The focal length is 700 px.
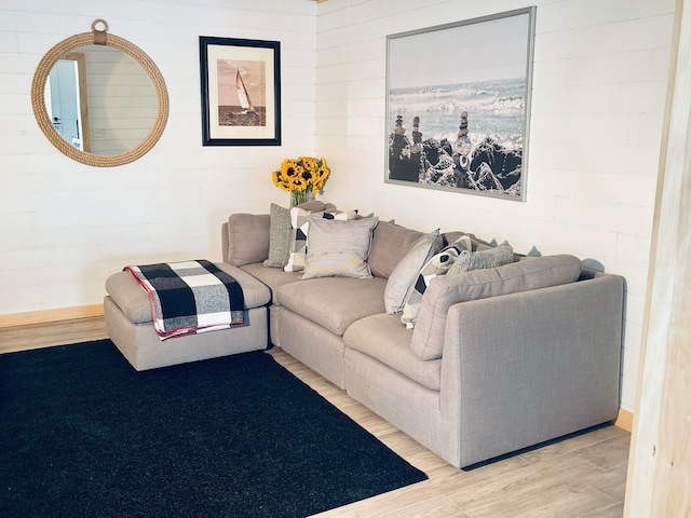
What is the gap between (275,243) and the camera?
4.84 metres

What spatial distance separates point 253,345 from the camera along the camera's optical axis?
174 inches

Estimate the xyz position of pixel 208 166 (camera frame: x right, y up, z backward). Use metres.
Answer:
(-1.08, 0.73, -5.56)

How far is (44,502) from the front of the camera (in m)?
2.70

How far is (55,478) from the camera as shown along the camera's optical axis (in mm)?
2879

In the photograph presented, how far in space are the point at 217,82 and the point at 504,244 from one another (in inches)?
116

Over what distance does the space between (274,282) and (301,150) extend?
5.98 feet

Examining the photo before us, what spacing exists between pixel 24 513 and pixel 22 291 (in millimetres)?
2719

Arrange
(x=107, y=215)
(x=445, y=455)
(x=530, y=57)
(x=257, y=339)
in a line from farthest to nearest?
(x=107, y=215) → (x=257, y=339) → (x=530, y=57) → (x=445, y=455)

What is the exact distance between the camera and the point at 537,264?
3227mm

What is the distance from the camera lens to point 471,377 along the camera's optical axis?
114 inches

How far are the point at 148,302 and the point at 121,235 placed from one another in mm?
1420

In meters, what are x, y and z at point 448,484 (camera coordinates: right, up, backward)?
(0.42, -0.92, -2.89)

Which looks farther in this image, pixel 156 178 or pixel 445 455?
pixel 156 178

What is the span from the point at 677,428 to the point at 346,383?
101 inches

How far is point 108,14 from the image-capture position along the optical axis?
16.4 feet

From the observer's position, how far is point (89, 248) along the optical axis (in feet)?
17.0

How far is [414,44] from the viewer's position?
182 inches

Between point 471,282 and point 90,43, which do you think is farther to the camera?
point 90,43

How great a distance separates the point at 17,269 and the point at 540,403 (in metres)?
3.73

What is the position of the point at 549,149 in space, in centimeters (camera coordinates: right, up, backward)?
(105, 57, -364)

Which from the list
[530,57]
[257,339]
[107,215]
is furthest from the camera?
[107,215]

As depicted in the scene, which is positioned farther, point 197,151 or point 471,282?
point 197,151
